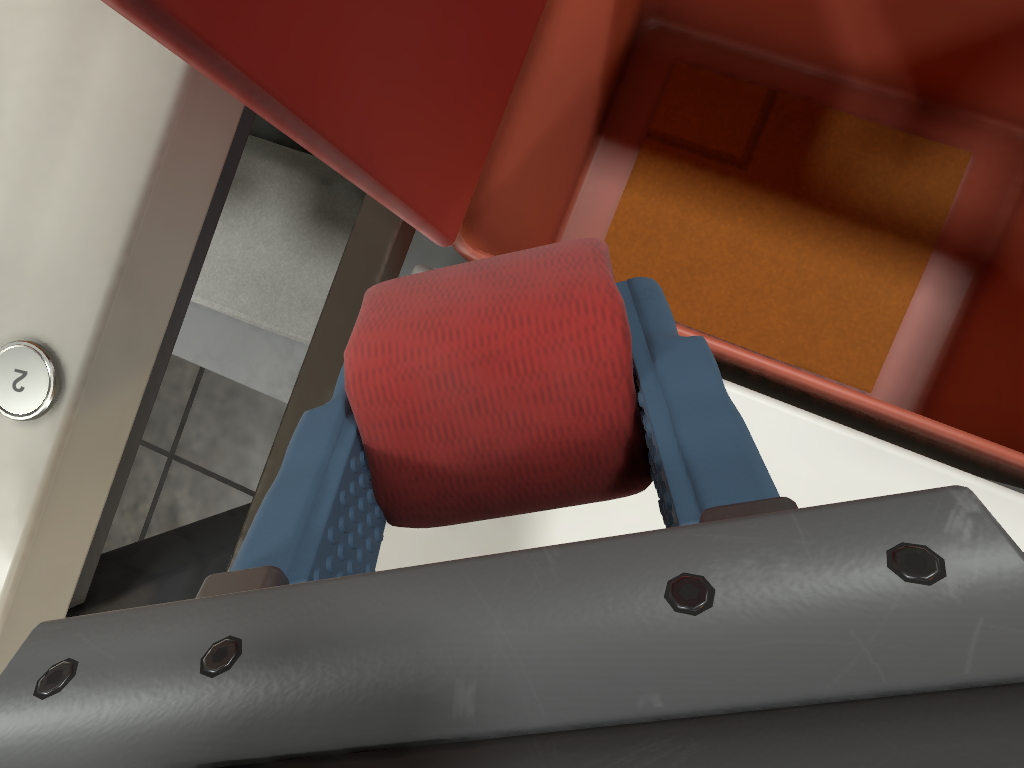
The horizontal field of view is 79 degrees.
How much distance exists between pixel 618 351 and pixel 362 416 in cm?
4.9

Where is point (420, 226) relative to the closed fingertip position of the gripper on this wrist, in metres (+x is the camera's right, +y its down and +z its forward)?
(-0.030, -0.043, 0.057)

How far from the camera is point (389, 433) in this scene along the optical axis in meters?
0.116

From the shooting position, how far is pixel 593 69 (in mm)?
415

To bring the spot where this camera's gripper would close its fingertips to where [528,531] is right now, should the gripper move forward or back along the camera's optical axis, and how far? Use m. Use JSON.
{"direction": "forward", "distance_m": 0.097}

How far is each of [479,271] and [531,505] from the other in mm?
48

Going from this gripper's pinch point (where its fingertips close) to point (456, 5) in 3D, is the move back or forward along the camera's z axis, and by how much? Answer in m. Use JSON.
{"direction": "forward", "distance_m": 0.019}

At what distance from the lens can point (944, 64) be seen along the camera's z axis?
0.433 metres

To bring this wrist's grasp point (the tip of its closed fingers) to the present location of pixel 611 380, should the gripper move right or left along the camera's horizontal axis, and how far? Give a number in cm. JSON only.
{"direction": "right", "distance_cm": 1.8}

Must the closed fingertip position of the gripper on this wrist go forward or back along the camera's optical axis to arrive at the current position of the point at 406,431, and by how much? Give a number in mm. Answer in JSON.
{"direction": "back", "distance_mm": 39}

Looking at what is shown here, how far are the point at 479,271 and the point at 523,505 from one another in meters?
0.048

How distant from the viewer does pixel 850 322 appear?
0.488m

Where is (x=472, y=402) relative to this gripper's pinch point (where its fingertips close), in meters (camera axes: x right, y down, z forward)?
(-0.006, 0.014, -0.042)

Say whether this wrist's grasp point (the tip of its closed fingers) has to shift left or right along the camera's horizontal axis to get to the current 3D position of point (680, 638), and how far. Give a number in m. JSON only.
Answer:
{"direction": "right", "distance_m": 0.016}

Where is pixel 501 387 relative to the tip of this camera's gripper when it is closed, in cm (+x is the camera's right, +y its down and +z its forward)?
(-0.1, 1.2, -4.2)

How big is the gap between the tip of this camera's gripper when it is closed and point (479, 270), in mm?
30

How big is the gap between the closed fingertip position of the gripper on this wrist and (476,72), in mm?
103

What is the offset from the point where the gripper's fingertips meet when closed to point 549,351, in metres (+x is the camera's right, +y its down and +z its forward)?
(0.008, 0.005, -0.044)

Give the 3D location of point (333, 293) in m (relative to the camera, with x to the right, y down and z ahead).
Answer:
(-0.075, -0.038, 0.261)

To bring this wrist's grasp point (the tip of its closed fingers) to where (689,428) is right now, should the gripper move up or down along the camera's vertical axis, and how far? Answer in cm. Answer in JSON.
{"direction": "down", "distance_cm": 1.8}
